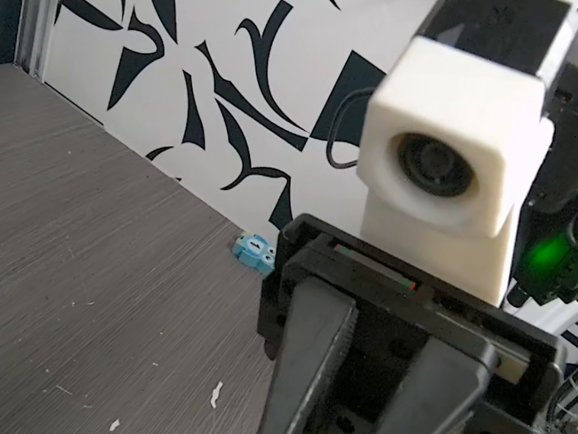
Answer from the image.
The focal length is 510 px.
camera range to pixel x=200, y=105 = 34 in
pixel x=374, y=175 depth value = 5 in
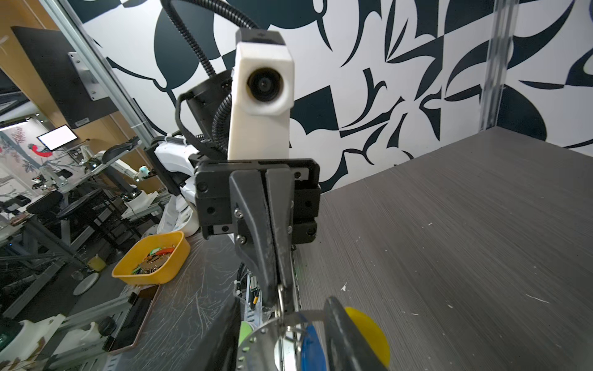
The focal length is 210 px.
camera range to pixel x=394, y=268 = 17 in
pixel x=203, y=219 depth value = 7 in
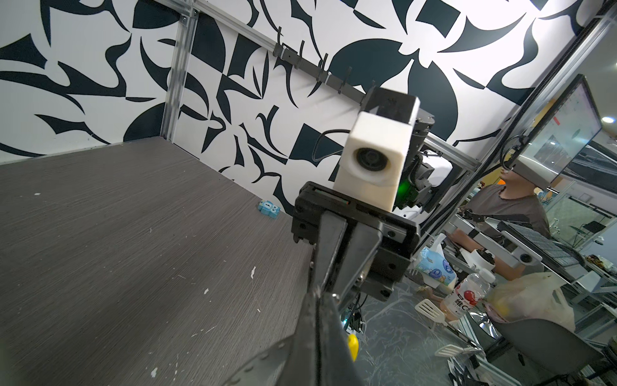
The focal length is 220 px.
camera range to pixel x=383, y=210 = 7 in
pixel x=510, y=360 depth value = 46 in
